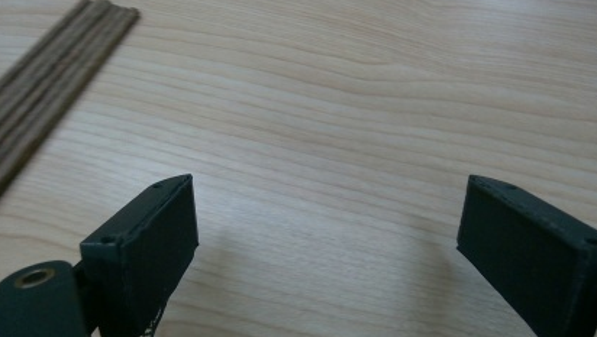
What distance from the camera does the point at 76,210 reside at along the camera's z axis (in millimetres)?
116

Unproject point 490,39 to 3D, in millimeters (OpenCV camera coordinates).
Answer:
(93, -63, 152)

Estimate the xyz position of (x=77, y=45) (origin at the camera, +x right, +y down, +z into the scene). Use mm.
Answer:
(-106, -59, 149)

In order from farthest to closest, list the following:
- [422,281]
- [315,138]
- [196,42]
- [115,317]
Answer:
[196,42] → [315,138] → [422,281] → [115,317]

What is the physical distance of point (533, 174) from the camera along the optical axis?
0.118 meters

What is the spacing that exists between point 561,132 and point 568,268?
0.311ft

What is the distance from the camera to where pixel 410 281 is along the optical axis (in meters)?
0.104

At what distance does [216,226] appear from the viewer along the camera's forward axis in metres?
0.113

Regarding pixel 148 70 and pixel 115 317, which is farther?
pixel 148 70

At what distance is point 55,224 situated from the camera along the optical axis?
114 millimetres

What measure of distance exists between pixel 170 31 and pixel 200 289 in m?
0.127

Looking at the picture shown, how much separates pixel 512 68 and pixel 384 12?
67mm

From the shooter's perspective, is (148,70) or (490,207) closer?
(490,207)

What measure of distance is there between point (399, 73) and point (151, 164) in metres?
0.114

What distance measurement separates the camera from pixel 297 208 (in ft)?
0.378

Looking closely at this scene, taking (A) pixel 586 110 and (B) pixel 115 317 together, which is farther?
(A) pixel 586 110

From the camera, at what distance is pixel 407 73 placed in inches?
5.63

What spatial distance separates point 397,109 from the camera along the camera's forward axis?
134mm

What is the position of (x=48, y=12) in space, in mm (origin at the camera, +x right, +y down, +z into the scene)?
(-132, -83, 165)

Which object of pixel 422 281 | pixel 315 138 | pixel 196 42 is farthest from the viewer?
pixel 196 42

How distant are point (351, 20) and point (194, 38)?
79 mm

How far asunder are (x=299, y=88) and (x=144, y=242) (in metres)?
0.096

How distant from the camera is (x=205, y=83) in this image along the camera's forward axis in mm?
142
